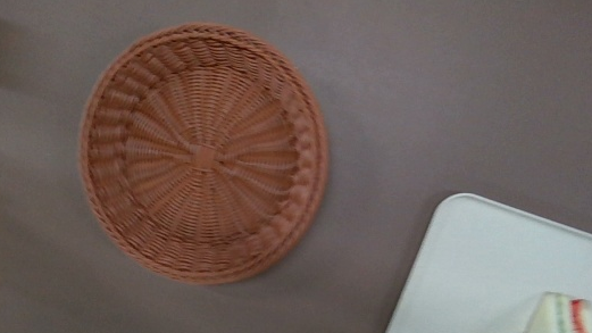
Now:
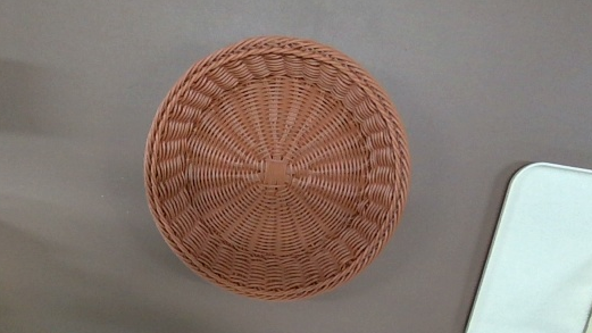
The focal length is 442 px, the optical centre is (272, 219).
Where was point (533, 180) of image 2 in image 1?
[461, 211]
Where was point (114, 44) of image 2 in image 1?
[84, 17]
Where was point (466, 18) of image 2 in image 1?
[409, 41]
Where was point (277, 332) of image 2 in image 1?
[187, 321]
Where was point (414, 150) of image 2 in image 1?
[344, 160]
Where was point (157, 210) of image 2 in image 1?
[85, 170]
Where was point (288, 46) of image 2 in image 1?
[226, 34]
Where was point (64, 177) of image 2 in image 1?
[18, 130]
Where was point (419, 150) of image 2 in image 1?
[350, 161]
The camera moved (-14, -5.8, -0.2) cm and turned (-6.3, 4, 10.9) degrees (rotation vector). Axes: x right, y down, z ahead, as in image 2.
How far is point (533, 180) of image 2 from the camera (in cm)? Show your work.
Match in image 1: (461, 211)
Lens distortion: small
Corrected for the turn = (461, 211) rotated by (6.3, -4, -10.9) degrees = (418, 131)
Disparity in x = 418 - 533 = -115 px
Pixels from centre = 418 - 272 = 146 px
Depth = (focal length * move right - pixels from centre * move ahead) / disparity = (442 * (-14) - 146 * (-0.2)) / (-115) = (-6188 - (-29.2)) / (-115) = -6158.8 / (-115) = 53.6 cm
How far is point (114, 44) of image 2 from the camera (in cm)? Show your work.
Match in image 1: (84, 17)
Lens distortion: small
Corrected for the turn = (84, 17) rotated by (6.3, -4, -10.9) degrees = (-9, -7)
Disparity in x = -9 - 114 = -123 px
Pixels from centre = -9 - 272 = -281 px
Depth = (focal length * move right - pixels from centre * move ahead) / disparity = (442 * (-14) - (-281) * (-0.2)) / (-123) = (-6188 - 56.2) / (-123) = -6244.2 / (-123) = 50.8 cm
